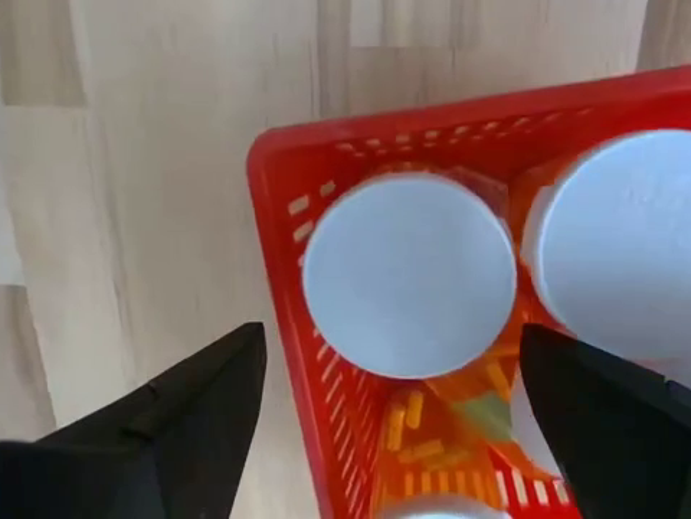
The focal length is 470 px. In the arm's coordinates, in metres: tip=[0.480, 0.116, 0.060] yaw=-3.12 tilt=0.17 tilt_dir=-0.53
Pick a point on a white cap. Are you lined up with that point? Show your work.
White cap: pixel (409, 268)
Where the gripper would land: (399, 340)
Gap right in the image ~ 0.002 m
Gap up in the image ~ 0.020 m
Image right, in the arm's axes = (cos(yaw), sin(yaw)) = (cos(-3.12), sin(-3.12)) = (-1.000, -0.022)
Image up, in the arm's axes = (-sin(yaw), cos(yaw)) = (0.022, -1.000)
Move = gap right * image right + gap up * image up = 0.002 * (-1.000, -0.022) + 0.020 * (0.022, -1.000) = (-0.002, -0.020) m
Goal = tip + move = (0.480, 0.116) + (-0.002, -0.020) = (0.478, 0.096) m
Distance to move = sqrt((-0.002)**2 + (-0.020)**2) = 0.02010 m
Lined up (within 0.02 m)? 0.02010 >= 0.02, so no
